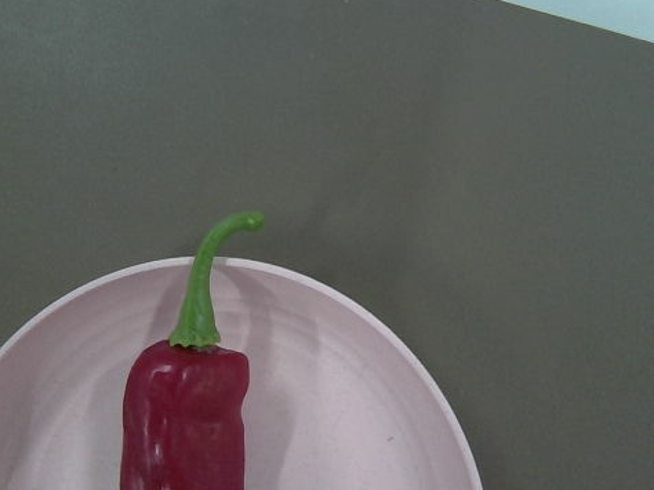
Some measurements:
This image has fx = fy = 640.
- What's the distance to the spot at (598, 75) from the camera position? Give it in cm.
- The spot at (598, 75) sits about 25.2 cm away.
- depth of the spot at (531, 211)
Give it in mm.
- Roughly 249 mm.
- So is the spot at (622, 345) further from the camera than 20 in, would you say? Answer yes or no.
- no
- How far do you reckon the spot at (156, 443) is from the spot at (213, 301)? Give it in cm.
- 5.7 cm
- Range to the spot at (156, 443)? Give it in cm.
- The camera is 20.8 cm from the spot at (156, 443).
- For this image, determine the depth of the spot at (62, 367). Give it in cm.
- 24.5 cm or so.
